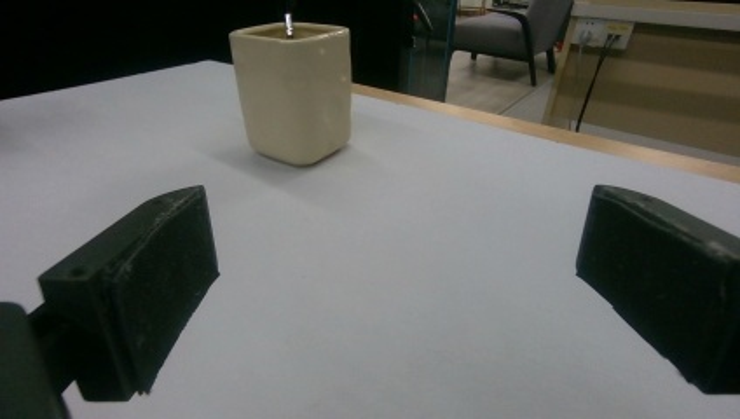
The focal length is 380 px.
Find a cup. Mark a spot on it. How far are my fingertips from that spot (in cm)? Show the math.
Where the fingertips would meet: pixel (399, 231), depth ≈ 11.2 cm
Cup: pixel (294, 72), depth ≈ 29.3 cm
Ahead = object depth - fingertip depth = 29.3 - 11.2 = 18.1 cm
Right of the fingertips ≈ -6.7 cm
Down from the fingertips ≈ -11.2 cm
Total distance = sqrt(ahead^2 + right^2 + down^2) = sqrt(18.1^2 + (-6.7)^2 + (-11.2)^2) = 22.3 cm
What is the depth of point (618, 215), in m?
0.081
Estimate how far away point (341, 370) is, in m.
0.177
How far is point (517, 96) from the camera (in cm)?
285.2
